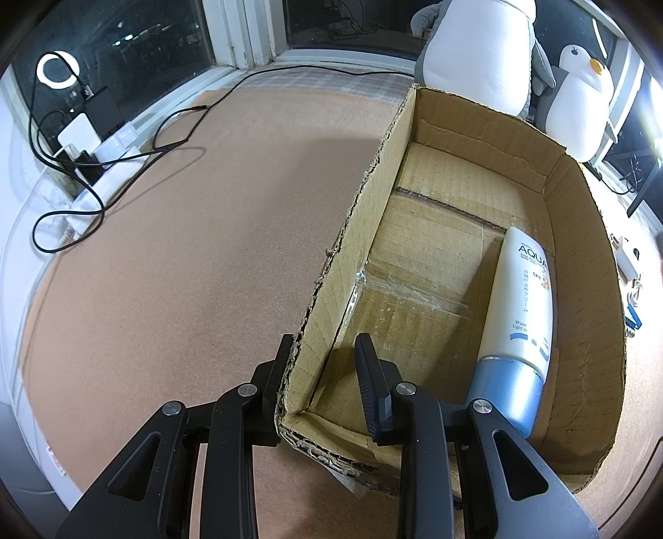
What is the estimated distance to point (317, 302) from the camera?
85 millimetres

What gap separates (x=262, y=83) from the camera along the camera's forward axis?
0.33m

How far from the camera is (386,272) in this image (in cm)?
15.1

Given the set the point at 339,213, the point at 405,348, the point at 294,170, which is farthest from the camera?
the point at 294,170

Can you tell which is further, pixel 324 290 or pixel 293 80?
pixel 293 80

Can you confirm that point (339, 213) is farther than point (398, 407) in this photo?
Yes

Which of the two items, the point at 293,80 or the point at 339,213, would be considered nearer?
the point at 339,213

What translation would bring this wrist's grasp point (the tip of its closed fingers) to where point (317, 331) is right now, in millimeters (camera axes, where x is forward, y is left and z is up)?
(-36, 2, 14)

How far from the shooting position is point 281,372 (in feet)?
0.28

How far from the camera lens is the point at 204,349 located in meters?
0.14

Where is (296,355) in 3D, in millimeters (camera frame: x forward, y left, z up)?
(79, 9, -26)

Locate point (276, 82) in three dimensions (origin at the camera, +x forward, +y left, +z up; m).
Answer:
(0.324, 0.077, 0.316)

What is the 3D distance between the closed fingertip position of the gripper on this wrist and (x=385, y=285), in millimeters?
50

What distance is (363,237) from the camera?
0.13 meters

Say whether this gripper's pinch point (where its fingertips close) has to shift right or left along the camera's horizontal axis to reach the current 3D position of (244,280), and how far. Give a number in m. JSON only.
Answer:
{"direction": "left", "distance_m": 0.051}

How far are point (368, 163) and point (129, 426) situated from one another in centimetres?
27.8

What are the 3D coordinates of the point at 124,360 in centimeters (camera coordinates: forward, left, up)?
(13.4, 14.2, -6.0)

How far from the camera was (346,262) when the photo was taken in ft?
0.35

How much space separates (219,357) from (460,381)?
13.7 centimetres

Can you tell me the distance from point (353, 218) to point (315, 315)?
0.135ft

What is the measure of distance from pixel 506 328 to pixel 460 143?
18.3cm

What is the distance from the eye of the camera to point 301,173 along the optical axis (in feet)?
0.66

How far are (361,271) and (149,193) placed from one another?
0.742 ft

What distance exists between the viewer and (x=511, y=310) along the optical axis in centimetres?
10.4

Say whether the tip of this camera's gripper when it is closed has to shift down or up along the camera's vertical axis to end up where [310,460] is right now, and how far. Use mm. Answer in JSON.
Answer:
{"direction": "down", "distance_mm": 61}

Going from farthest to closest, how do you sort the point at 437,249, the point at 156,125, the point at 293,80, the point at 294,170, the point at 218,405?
the point at 293,80 → the point at 156,125 → the point at 294,170 → the point at 437,249 → the point at 218,405

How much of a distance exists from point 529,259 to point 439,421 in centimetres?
12.7
